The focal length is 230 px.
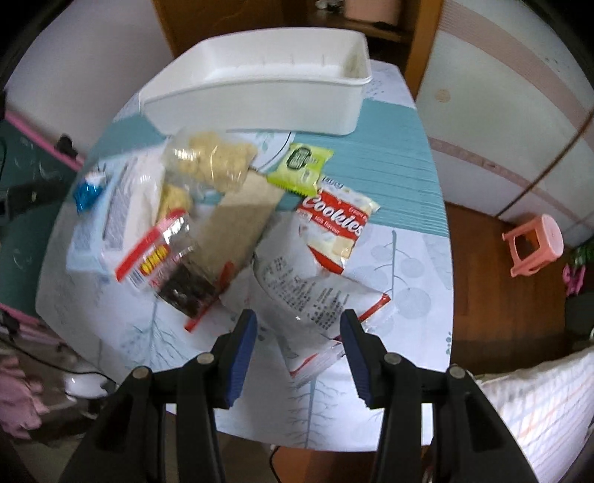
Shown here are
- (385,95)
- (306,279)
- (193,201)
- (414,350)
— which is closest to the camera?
(306,279)

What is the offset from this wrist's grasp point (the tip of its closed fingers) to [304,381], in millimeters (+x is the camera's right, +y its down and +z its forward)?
(4, 61, 29)

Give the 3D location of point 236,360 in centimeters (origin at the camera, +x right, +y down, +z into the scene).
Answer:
(-2.3, 4.0, 7.8)

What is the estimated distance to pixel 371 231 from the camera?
207 millimetres

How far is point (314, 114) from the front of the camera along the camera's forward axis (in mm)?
219

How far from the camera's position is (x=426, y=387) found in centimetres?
6.3

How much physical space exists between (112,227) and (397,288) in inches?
10.47

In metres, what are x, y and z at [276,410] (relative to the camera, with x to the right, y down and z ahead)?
(-0.018, 0.131, 0.159)

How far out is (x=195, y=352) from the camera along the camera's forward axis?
0.586 feet

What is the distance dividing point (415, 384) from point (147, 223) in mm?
220

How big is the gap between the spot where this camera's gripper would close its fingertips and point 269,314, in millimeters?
20

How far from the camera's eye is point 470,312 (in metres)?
0.778

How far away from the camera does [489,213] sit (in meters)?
0.904

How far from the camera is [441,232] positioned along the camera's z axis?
0.666ft

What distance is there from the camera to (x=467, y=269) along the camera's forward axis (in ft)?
2.769

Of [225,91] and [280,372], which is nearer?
[280,372]

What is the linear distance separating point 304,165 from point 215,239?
0.358ft

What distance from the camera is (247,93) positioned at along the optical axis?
19.8 cm

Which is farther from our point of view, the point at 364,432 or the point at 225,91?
the point at 225,91

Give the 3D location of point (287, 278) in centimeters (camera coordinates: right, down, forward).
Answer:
(-0.6, 1.4, 14.2)

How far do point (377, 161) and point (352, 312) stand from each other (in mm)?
197

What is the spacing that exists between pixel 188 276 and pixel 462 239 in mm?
1154

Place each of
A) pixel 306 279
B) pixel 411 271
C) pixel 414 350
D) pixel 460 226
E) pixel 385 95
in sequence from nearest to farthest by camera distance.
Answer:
1. pixel 306 279
2. pixel 414 350
3. pixel 411 271
4. pixel 385 95
5. pixel 460 226

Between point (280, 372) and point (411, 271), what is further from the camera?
point (411, 271)

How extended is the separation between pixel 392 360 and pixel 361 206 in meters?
0.154

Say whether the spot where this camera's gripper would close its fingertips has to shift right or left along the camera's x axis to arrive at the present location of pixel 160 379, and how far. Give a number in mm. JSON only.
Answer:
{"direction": "left", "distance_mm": 54}

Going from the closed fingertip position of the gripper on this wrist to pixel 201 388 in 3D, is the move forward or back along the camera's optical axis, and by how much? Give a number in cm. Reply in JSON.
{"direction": "back", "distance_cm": 6.9}
